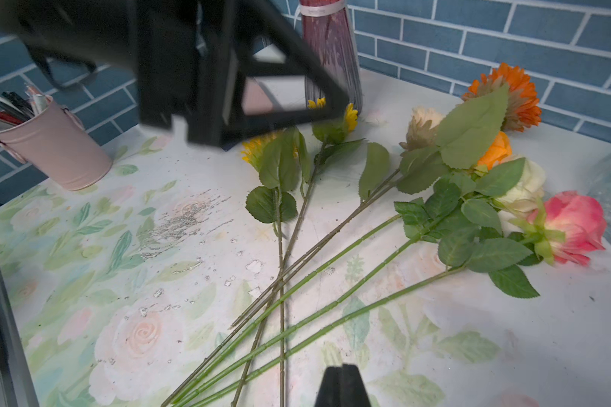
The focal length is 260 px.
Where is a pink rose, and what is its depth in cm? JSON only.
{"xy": [575, 214], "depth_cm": 26.2}
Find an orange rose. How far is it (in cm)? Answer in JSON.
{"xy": [499, 151], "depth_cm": 33.0}
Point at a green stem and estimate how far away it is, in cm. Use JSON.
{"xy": [396, 295], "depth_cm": 29.0}
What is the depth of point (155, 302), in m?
0.33
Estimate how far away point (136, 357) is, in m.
0.29
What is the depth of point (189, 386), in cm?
26.4
